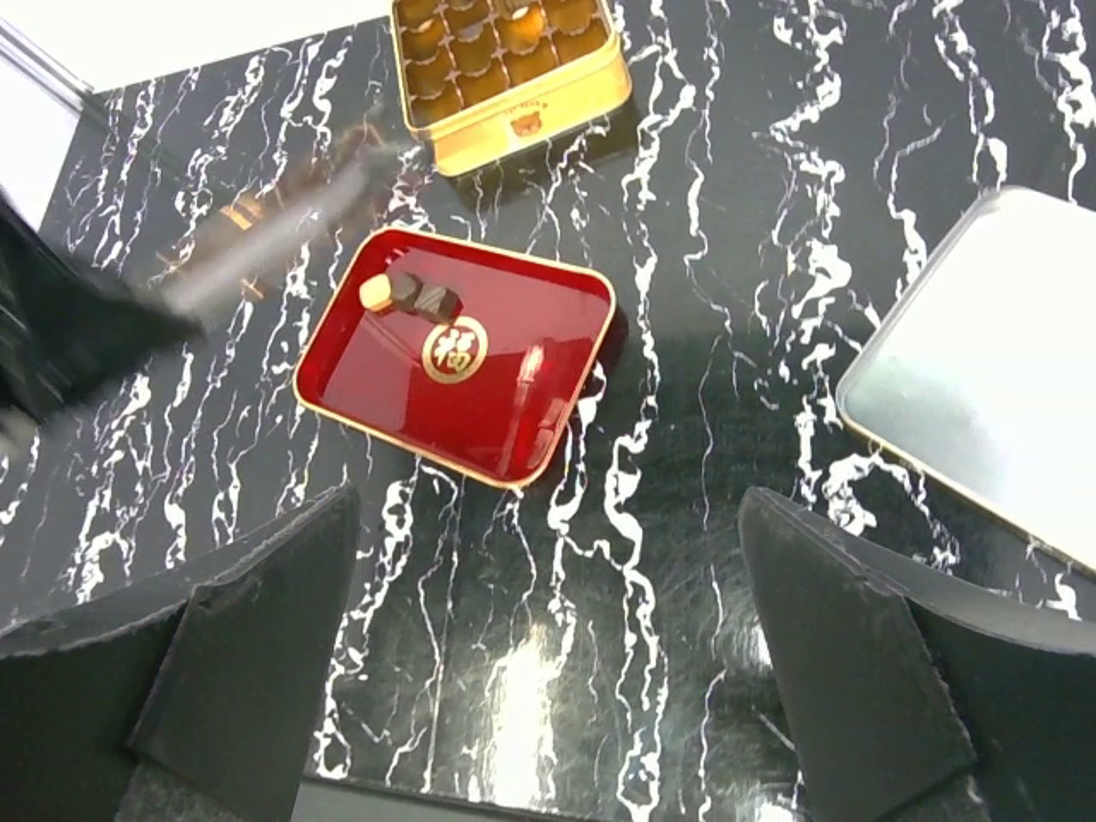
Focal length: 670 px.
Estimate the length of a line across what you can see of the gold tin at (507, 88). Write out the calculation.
Real size ≈ 19.5 cm
Opposite edges: (401, 88), (631, 88)
Size in pixels = 631 − 401 = 230 px
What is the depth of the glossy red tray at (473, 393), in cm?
51.6
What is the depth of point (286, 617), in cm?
10.9
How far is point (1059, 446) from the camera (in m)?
0.369
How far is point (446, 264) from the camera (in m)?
0.552
